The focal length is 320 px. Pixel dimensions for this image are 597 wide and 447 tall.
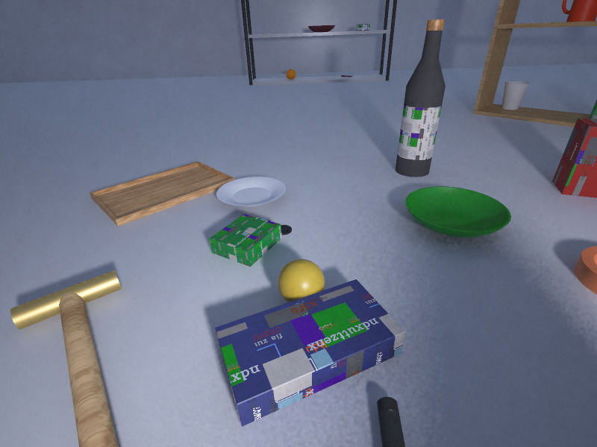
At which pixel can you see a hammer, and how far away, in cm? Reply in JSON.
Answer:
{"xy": [78, 353], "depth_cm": 31.6}

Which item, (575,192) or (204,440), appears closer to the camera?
(204,440)

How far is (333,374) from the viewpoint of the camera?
0.298 metres

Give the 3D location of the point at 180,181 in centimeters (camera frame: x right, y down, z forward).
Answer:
(-27.0, -9.7, 73.8)

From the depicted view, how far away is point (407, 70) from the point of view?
2.519 m

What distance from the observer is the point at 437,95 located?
2.094 ft

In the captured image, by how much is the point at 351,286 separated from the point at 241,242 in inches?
7.07

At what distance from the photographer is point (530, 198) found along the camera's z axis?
619 millimetres

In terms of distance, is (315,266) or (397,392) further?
(315,266)

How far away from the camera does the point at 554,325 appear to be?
1.178 feet

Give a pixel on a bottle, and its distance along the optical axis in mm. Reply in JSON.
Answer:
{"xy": [422, 108], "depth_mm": 650}

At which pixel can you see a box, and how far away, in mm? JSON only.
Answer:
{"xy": [304, 347], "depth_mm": 303}

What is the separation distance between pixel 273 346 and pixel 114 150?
906mm

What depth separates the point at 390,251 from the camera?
487 mm

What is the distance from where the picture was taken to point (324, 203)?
62.7 centimetres

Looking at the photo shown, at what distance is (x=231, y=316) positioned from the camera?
38.4cm

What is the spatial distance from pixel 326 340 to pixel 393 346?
2.70 inches

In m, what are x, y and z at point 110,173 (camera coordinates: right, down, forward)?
(-0.470, -0.126, 0.804)

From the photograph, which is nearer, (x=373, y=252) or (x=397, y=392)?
(x=397, y=392)

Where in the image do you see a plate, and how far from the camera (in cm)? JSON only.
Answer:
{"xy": [251, 191], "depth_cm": 67.8}

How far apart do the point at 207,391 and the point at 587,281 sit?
0.470m
